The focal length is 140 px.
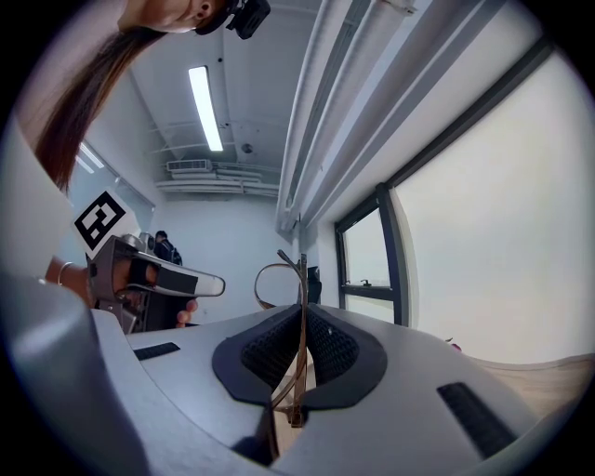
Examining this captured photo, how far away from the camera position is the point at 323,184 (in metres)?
1.481

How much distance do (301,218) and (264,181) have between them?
3.764 ft

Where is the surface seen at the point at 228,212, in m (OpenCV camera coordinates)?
(-1.609, -0.533, 2.831)

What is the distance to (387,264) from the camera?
1.073 meters

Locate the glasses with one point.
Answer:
(298, 278)

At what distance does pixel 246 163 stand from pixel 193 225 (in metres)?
1.749

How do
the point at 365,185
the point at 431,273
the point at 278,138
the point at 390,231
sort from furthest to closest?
1. the point at 278,138
2. the point at 365,185
3. the point at 390,231
4. the point at 431,273

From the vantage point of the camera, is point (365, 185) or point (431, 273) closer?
point (431, 273)

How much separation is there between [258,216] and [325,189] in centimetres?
183.7

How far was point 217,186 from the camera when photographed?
254.6 cm

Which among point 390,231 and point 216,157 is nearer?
point 390,231

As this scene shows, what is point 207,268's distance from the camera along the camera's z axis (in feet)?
7.954

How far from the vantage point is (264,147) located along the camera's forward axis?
2.328 m

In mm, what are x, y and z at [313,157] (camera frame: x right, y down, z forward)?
(94, -649, 1059)

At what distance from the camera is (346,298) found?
1.651 meters

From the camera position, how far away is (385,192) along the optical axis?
3.388ft

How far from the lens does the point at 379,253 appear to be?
1170mm

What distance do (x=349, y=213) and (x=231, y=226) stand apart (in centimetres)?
232.4
